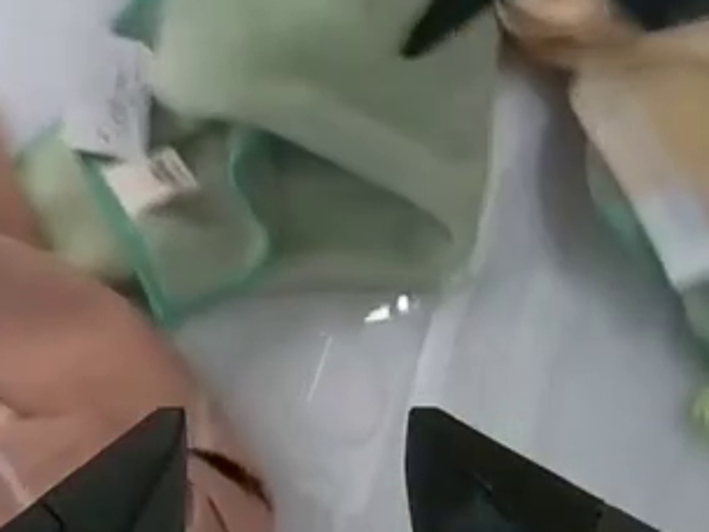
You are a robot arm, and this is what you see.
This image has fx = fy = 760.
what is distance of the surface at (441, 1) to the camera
roughly 254 mm
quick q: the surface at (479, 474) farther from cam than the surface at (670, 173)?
no
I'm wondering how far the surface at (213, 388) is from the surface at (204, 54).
roughly 137 mm
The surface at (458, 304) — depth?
roughly 344 mm
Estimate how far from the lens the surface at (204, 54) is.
roughly 288 mm
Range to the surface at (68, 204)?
roughly 337 mm
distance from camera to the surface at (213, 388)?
roughly 320 mm
